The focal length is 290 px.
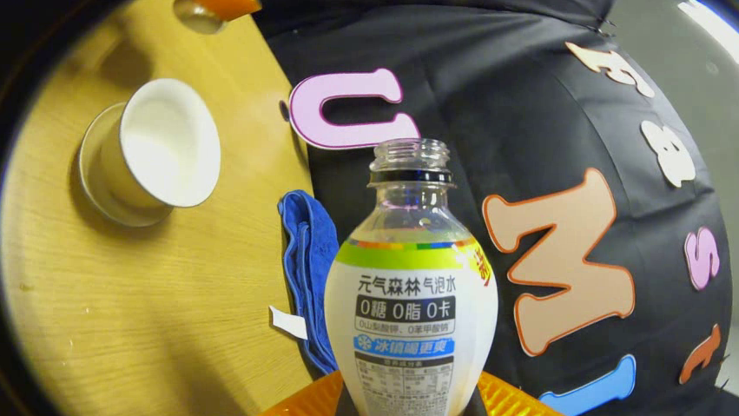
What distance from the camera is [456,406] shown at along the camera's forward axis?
0.239 ft

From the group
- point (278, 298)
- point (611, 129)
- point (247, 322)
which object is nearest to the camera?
point (247, 322)

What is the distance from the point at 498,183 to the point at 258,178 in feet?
1.582

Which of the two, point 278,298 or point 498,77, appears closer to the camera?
point 278,298

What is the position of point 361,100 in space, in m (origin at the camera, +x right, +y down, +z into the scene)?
(-0.031, -0.336, 0.721)

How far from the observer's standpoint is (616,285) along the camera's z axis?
41.5 centimetres

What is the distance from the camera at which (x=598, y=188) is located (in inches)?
18.94

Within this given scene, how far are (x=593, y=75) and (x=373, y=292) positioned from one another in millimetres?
1066

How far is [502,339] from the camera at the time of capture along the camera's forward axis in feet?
1.532

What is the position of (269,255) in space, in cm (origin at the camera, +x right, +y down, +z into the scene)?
(-14.7, 7.4, 38.6)

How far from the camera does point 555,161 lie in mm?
549

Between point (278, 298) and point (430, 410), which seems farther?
point (278, 298)

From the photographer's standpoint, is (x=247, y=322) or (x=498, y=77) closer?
(x=247, y=322)

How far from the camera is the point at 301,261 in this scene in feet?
1.374

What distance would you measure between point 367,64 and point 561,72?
59.9 cm

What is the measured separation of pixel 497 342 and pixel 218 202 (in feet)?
1.866

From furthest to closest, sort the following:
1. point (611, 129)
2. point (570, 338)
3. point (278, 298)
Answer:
point (611, 129)
point (570, 338)
point (278, 298)

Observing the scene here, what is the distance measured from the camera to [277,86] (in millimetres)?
634

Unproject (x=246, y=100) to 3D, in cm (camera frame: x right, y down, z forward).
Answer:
(-22.5, -22.2, 43.3)

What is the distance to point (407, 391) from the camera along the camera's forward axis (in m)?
0.069

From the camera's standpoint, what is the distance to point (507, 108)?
2.079ft

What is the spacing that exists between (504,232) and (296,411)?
0.532 meters

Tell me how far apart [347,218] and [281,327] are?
0.370 meters
